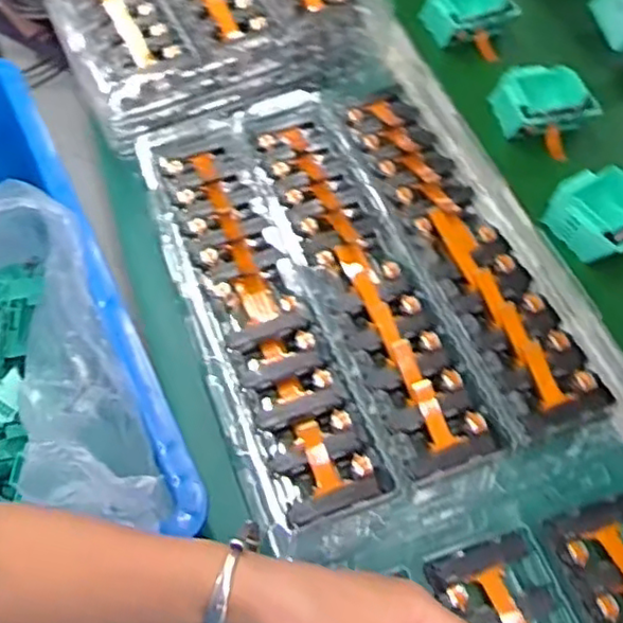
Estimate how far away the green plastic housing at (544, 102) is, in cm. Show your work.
Edges: (490, 108), (590, 91)
Real size ≈ 9.7 cm
Apparent size = sqrt((590 - 490)^2 + (108 - 91)^2) = 101 px
Focal length ≈ 680 px
Depth = focal length * real size / apparent size = 680 * 9.7 / 101 = 65.3 cm
